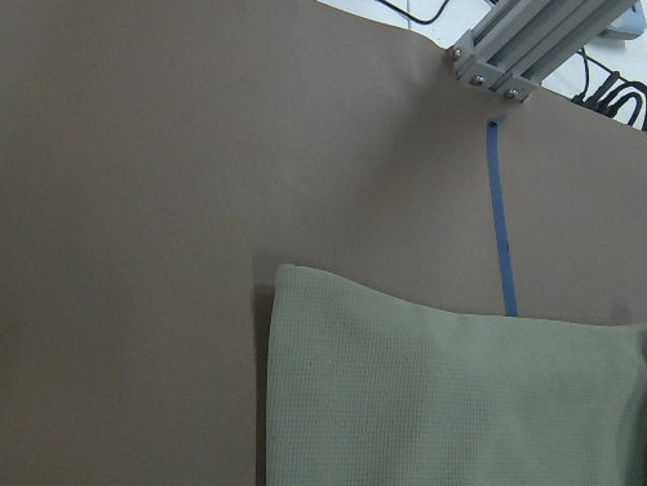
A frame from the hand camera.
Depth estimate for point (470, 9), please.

698mm from the camera.

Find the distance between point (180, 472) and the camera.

It's roughly 263mm from the lens.

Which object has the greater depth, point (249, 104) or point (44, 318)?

I'd go with point (249, 104).

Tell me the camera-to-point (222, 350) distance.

Depth: 294mm.

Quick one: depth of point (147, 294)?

I'd say 289mm.

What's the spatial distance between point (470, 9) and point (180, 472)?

About 617mm.

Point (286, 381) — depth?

It's roughly 299mm from the lens.

